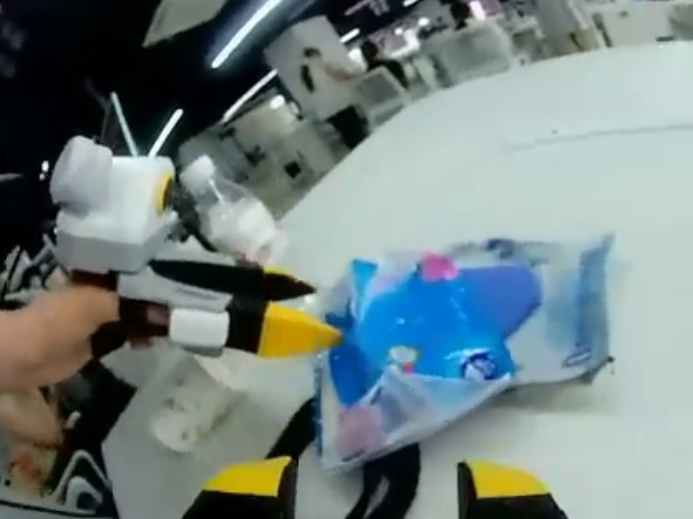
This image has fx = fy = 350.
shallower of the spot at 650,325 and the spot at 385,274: spot at 650,325
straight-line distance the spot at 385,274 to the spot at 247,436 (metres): 0.163
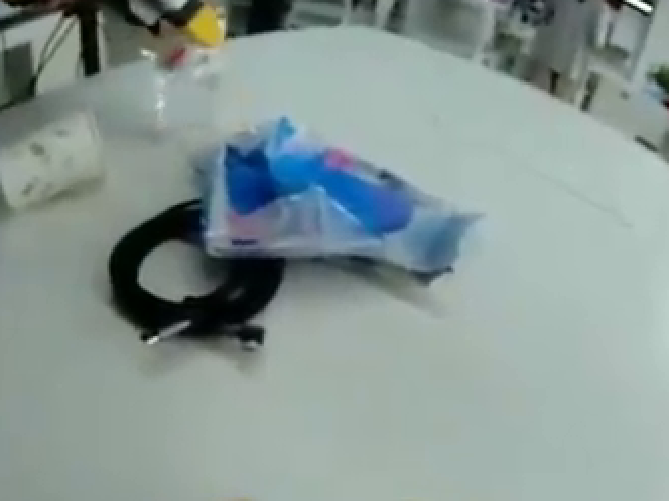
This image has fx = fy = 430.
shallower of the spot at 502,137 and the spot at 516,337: spot at 516,337
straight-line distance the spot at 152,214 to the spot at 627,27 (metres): 6.053
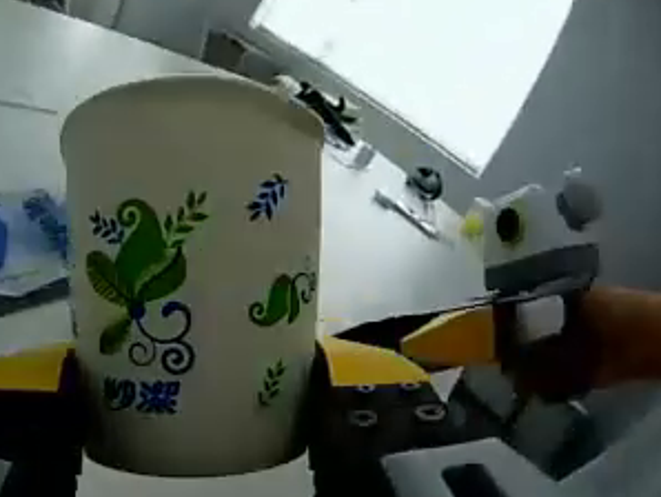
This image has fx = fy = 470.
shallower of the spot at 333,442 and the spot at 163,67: spot at 333,442
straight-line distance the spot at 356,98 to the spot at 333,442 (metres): 2.639
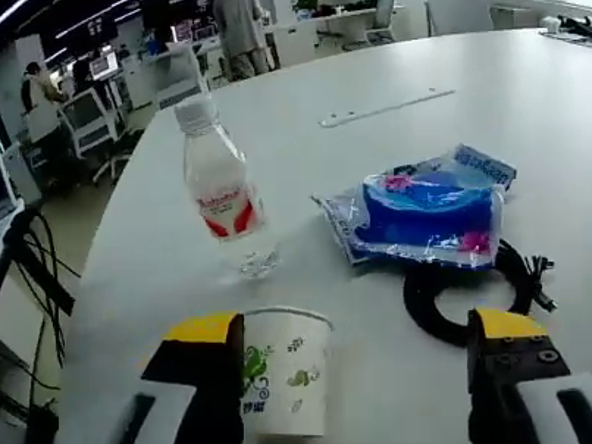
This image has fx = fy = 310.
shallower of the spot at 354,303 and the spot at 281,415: spot at 281,415
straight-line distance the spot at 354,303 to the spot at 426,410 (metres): 0.112
